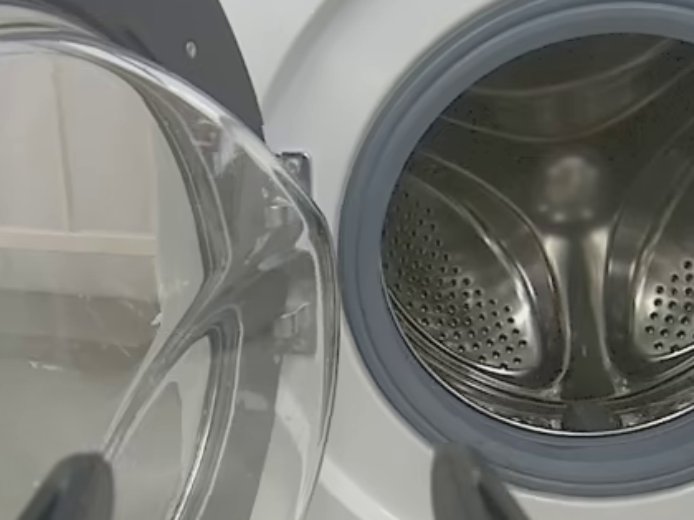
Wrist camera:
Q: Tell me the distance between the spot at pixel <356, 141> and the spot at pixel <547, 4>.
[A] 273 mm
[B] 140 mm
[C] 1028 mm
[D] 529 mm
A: [B] 140 mm
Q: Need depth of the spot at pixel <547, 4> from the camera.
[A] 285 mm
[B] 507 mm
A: [B] 507 mm
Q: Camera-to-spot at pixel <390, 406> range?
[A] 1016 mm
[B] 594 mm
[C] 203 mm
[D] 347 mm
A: [B] 594 mm
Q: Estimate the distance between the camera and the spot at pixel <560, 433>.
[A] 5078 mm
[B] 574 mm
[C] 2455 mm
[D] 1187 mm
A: [B] 574 mm
